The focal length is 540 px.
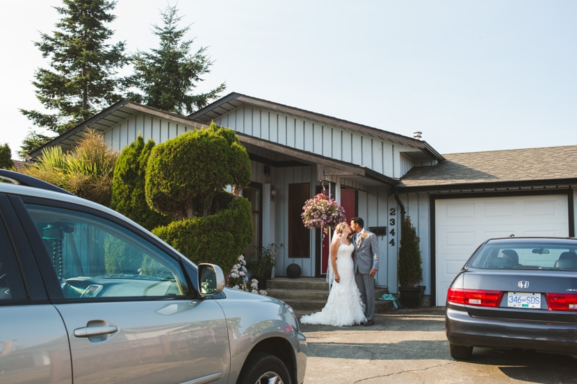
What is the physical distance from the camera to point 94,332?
8.09 feet

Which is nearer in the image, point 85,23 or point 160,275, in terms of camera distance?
point 160,275

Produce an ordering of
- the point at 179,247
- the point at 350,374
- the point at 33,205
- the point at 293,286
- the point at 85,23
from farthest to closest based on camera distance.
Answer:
the point at 85,23 → the point at 293,286 → the point at 179,247 → the point at 350,374 → the point at 33,205

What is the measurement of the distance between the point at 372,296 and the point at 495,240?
3.67 metres

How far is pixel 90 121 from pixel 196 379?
12.3 metres

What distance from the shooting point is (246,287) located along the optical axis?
36.9 ft

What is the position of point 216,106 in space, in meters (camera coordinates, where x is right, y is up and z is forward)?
(-1.99, 2.36, 14.96)

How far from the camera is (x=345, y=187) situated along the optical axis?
12617 mm

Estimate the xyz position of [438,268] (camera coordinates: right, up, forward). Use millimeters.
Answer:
(3546, -1810, 12836)

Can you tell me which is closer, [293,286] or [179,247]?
[179,247]

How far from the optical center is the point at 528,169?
12.6 metres

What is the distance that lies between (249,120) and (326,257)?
14.3 ft

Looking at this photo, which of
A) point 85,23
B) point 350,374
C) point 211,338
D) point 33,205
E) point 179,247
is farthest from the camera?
point 85,23

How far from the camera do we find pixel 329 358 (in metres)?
7.05

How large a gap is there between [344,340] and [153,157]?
443 centimetres

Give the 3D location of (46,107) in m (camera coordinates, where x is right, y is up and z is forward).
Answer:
(-13.09, 4.60, 29.39)

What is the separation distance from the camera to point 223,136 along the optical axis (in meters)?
9.49

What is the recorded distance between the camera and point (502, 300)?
579cm

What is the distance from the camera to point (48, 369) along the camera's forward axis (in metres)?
2.24

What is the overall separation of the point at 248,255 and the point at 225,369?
10.2m

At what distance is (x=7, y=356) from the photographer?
2.10 m

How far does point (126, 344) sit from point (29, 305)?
524mm

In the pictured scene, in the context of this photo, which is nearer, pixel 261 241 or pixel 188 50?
pixel 261 241
